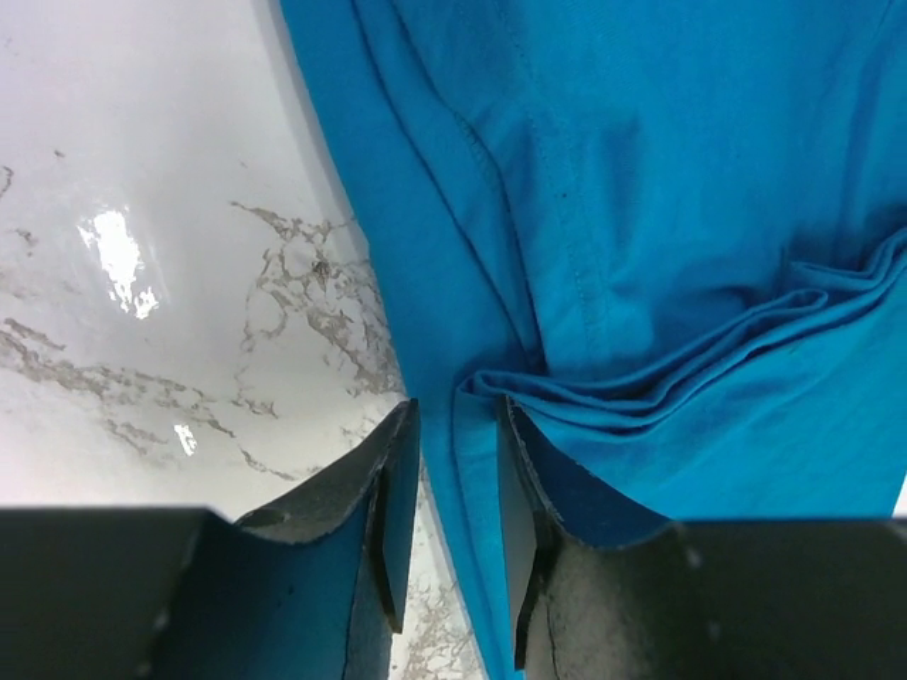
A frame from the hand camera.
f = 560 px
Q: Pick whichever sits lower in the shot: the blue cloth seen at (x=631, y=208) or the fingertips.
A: the fingertips
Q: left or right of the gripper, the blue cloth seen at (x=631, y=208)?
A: right
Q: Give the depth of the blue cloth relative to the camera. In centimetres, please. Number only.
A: 14.7
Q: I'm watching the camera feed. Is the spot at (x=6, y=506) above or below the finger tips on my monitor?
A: below
